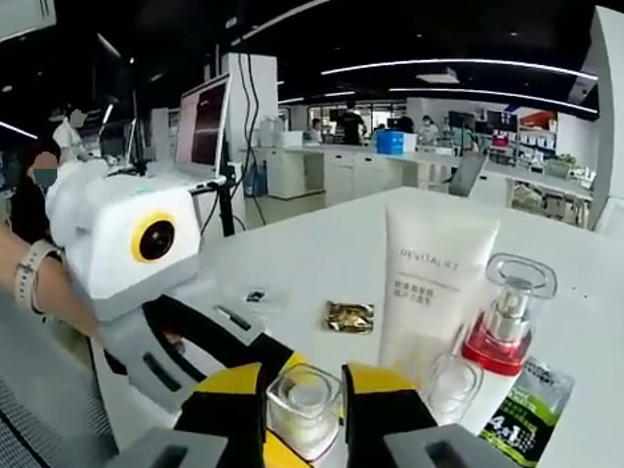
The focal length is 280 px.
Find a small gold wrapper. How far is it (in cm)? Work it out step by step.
Position in the image: (350, 317)
Edges: (324, 315), (373, 320)
Apparent span = √((373 - 324)² + (320 - 315)²) = 49 px
True span ≈ 6.2 cm
Distance from the camera = focal length · true span / apparent span = 280 · 6.2 / 49 = 35.4 cm
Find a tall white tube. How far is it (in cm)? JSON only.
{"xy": [431, 287], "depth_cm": 13.2}
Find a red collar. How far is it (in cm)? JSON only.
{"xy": [495, 351], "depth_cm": 10.6}
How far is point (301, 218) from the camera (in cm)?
74.1
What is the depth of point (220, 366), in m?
0.267
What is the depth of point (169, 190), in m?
0.125
